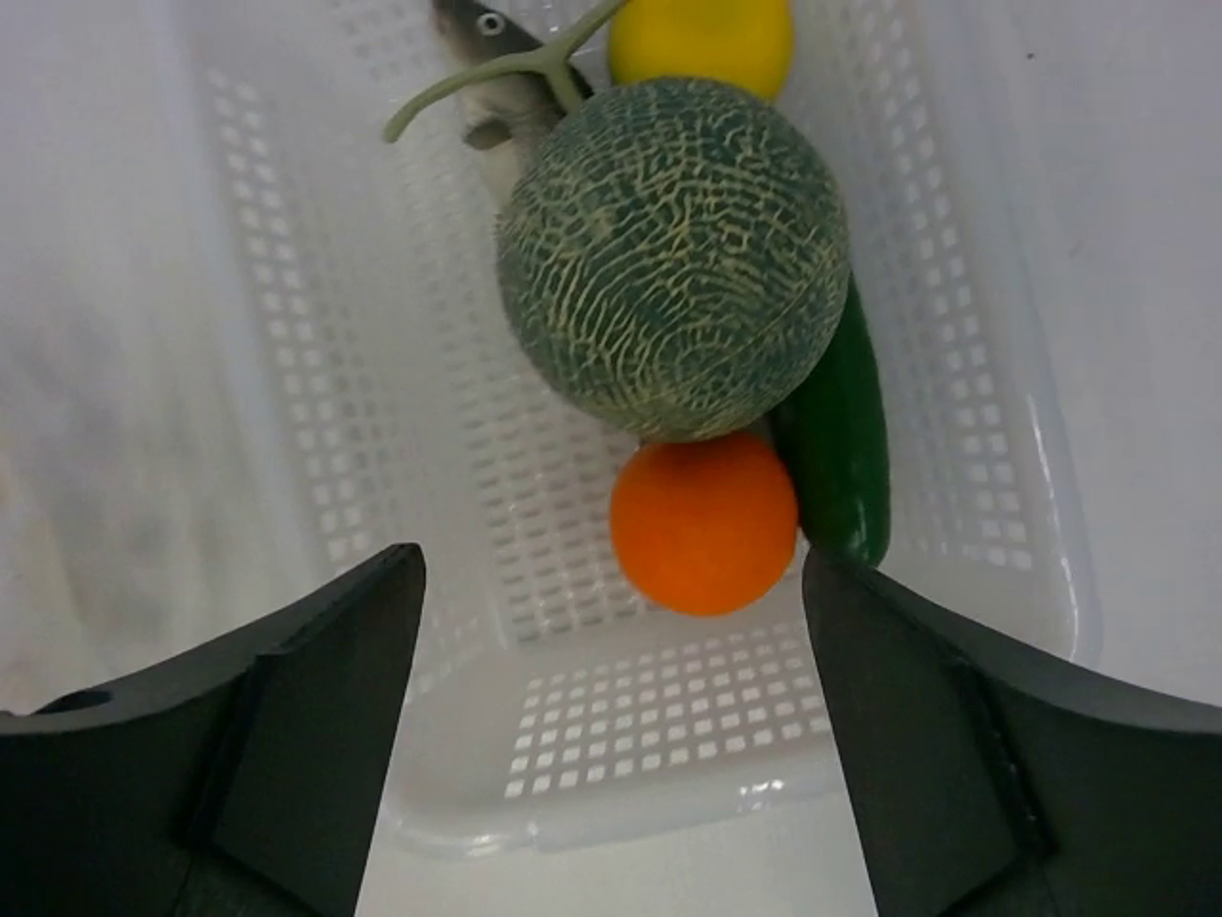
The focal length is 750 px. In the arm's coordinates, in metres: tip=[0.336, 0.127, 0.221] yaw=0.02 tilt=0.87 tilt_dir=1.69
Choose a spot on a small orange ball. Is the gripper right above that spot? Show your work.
Small orange ball: at (703, 522)
Spot straight below the gripper: (655, 518)
Error right in the picture ≈ 0.018 m
Error up in the picture ≈ -0.001 m
Picture right, in the arm's axes = (cos(yaw), sin(yaw)) = (cos(0.02), sin(0.02)) = (1.000, 0.020)
Picture up, in the arm's axes = (-sin(yaw), cos(yaw)) = (-0.020, 1.000)
Move = error right × picture right + error up × picture up = 0.018 × (1.000, 0.020) + (-0.001) × (-0.020, 1.000) = (0.018, -0.001) m
New position = tip + move = (0.336, 0.127) + (0.018, -0.001) = (0.354, 0.126) m
Distance to move = √(0.018² + (-0.001)²) = 0.018 m
Lined up (within 0.02 m)? 0.018 < 0.02, so yes
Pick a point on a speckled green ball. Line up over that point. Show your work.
Speckled green ball: at (673, 255)
Spot straight below the gripper: (655, 518)
Error right in the picture ≈ 0.011 m
Error up in the picture ≈ 0.077 m
Picture right, in the arm's axes = (cos(yaw), sin(yaw)) = (cos(0.02), sin(0.02)) = (1.000, 0.020)
Picture up, in the arm's axes = (-sin(yaw), cos(yaw)) = (-0.020, 1.000)
Move = error right × picture right + error up × picture up = 0.011 × (1.000, 0.020) + 0.077 × (-0.020, 1.000) = (0.009, 0.077) m
New position = tip + move = (0.336, 0.127) + (0.009, 0.077) = (0.345, 0.204) m
Distance to move = √(0.009² + 0.077²) = 0.078 m
Already lined up (within 0.02 m)? 0.078 ≥ 0.02, so no
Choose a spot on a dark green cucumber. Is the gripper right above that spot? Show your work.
Dark green cucumber: at (850, 449)
Spot straight below the gripper: (655, 518)
Error right in the picture ≈ 0.075 m
Error up in the picture ≈ 0.025 m
Picture right, in the arm's axes = (cos(yaw), sin(yaw)) = (cos(0.02), sin(0.02)) = (1.000, 0.020)
Picture up, in the arm's axes = (-sin(yaw), cos(yaw)) = (-0.020, 1.000)
Move = error right × picture right + error up × picture up = 0.075 × (1.000, 0.020) + 0.025 × (-0.020, 1.000) = (0.074, 0.027) m
New position = tip + move = (0.336, 0.127) + (0.074, 0.027) = (0.410, 0.154) m
Distance to move = √(0.074² + 0.027²) = 0.079 m
Lined up (within 0.02 m)? 0.079 ≥ 0.02, so no
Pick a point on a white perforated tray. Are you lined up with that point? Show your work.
White perforated tray: at (287, 383)
Spot straight below the gripper: (655, 518)
Error right in the picture ≈ -0.130 m
Error up in the picture ≈ 0.051 m
Picture right, in the arm's axes = (cos(yaw), sin(yaw)) = (cos(0.02), sin(0.02)) = (1.000, 0.020)
Picture up, in the arm's axes = (-sin(yaw), cos(yaw)) = (-0.020, 1.000)
Move = error right × picture right + error up × picture up = -0.130 × (1.000, 0.020) + 0.051 × (-0.020, 1.000) = (-0.131, 0.048) m
New position = tip + move = (0.336, 0.127) + (-0.131, 0.048) = (0.205, 0.175) m
Distance to move = √((-0.131)² + 0.048²) = 0.140 m
Lined up (within 0.02 m)? 0.140 ≥ 0.02, so no
